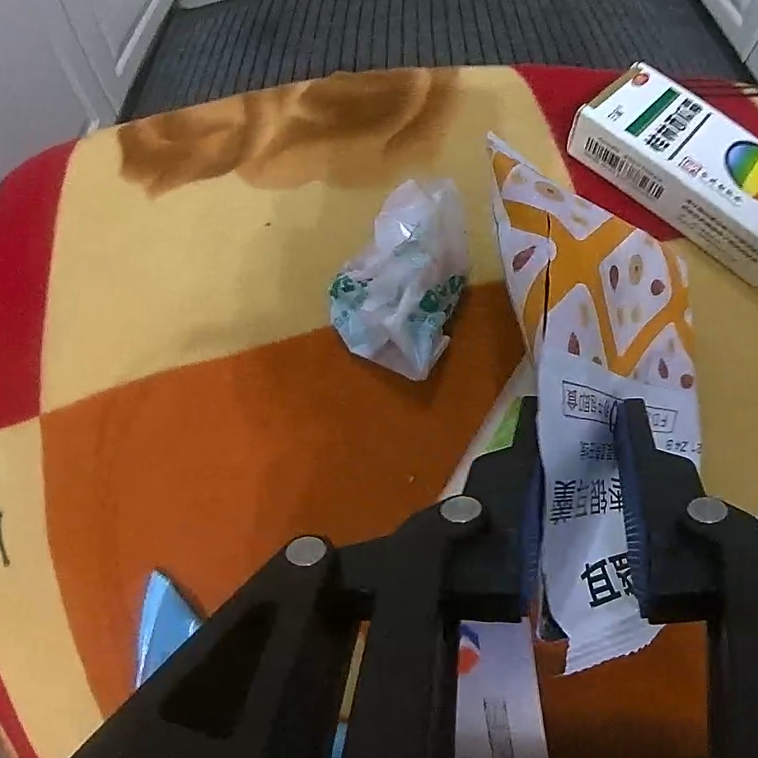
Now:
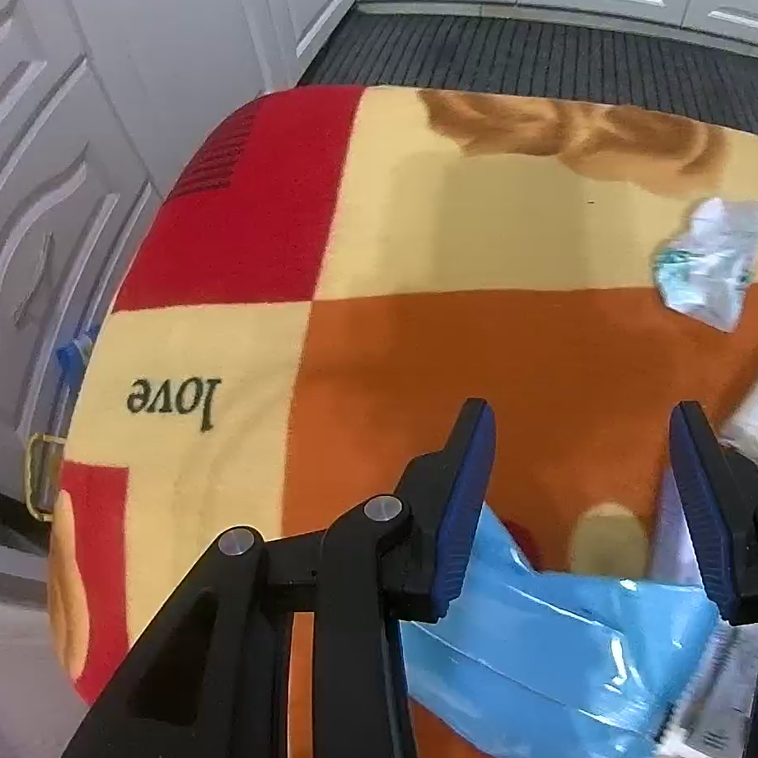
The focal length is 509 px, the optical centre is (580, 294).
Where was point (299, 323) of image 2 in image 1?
[35, 442]
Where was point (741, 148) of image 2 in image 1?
[479, 93]
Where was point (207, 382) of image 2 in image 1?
out of view
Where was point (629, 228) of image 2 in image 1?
[310, 249]
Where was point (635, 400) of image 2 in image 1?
[327, 485]
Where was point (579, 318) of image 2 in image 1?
[255, 387]
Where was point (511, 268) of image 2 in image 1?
[184, 337]
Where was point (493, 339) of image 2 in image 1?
[176, 431]
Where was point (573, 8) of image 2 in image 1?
out of view
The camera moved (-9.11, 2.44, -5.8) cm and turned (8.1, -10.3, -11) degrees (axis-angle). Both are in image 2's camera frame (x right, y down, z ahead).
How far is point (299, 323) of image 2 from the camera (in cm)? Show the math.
Match in image 1: (35, 442)
Lens distortion: too large to triangulate
Depth by eye ~ 19.9 cm
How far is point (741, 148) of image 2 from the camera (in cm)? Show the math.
Match in image 1: (479, 93)
Lens distortion: too large to triangulate
Depth by eye ~ 29.6 cm
